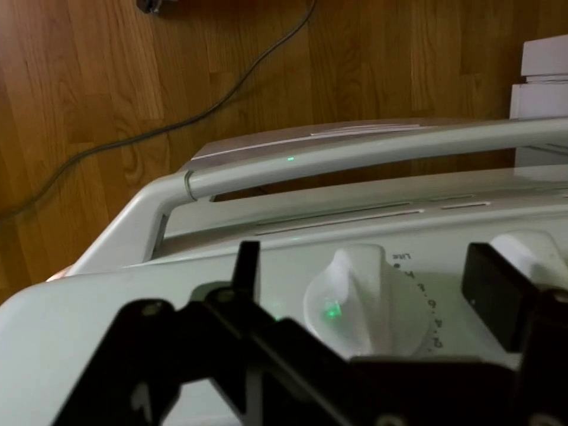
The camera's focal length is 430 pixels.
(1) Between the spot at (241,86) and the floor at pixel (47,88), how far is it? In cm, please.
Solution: Roughly 44.7 cm
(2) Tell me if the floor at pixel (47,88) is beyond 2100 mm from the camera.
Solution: No
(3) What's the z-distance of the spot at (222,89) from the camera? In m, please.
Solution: Roughly 1.001 m
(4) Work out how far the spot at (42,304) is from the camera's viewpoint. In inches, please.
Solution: Roughly 8.2 in
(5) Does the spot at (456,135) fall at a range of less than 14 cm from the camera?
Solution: No
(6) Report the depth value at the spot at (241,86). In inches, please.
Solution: Roughly 39.4 in
